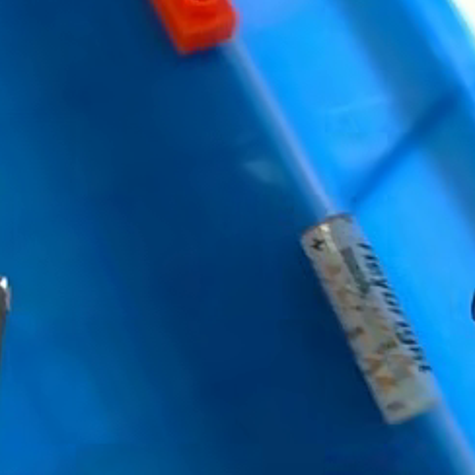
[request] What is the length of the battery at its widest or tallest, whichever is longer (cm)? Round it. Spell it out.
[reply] five centimetres
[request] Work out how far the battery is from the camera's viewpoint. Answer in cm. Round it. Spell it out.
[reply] sixteen centimetres
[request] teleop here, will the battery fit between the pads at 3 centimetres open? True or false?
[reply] true
